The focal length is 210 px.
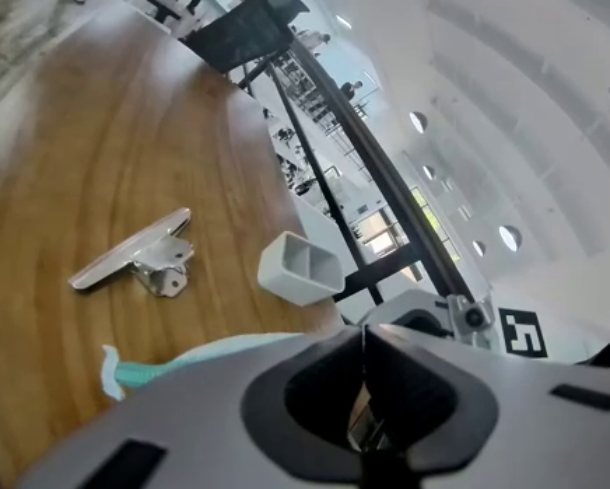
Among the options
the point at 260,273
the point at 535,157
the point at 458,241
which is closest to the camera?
the point at 260,273

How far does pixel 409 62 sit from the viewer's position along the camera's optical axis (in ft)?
10.567

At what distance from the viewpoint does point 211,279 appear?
0.294 metres

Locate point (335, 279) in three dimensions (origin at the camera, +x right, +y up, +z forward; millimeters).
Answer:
(54, -66, 390)

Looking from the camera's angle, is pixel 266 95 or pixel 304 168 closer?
pixel 266 95

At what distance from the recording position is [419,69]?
10.843ft

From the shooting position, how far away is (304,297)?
0.381 m

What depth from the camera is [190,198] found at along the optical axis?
0.325 m

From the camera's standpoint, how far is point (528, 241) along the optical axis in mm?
2869

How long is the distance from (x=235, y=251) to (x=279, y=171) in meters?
0.346

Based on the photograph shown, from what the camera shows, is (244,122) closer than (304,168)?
Yes

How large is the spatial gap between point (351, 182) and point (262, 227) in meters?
5.595

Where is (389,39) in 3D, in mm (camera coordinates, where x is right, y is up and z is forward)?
(1429, 4050, 2802)

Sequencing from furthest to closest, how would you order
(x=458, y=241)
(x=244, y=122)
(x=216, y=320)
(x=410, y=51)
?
1. (x=458, y=241)
2. (x=410, y=51)
3. (x=244, y=122)
4. (x=216, y=320)

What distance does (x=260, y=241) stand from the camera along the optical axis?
41.1 cm

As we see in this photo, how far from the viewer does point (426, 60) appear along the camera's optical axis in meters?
3.032

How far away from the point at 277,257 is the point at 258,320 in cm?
10.1

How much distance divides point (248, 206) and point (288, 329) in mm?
247

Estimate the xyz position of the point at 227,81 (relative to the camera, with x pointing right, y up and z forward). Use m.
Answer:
(-0.296, 0.538, 0.609)

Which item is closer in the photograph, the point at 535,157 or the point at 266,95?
the point at 535,157

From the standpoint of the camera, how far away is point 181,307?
24.2cm

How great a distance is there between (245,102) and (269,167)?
0.303 m

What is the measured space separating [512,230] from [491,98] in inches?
98.62
